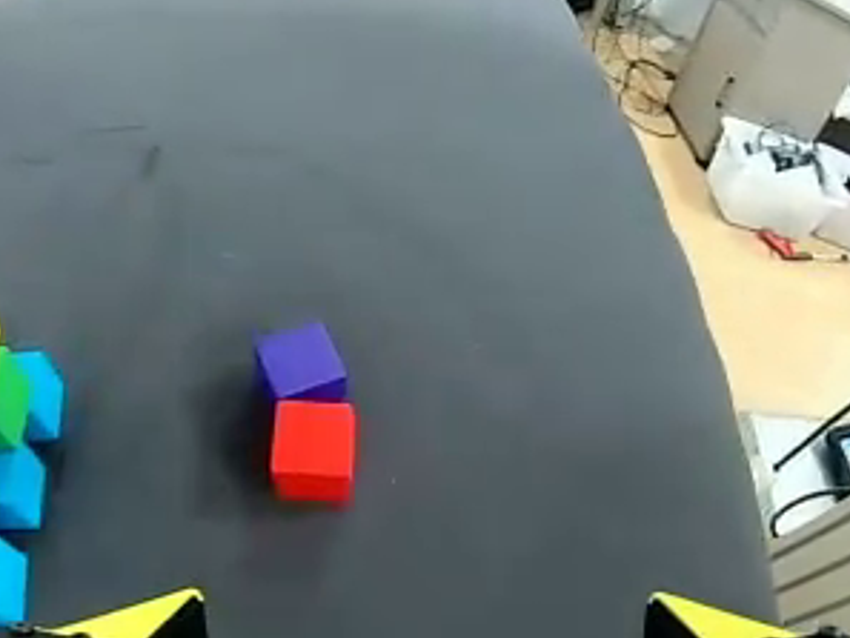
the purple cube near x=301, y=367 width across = 3 centimetres
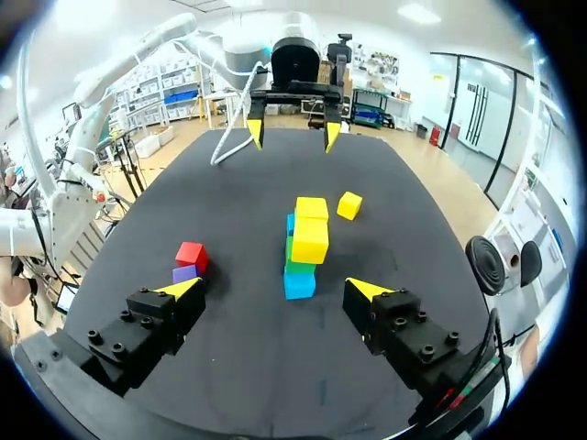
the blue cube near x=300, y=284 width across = 3 centimetres
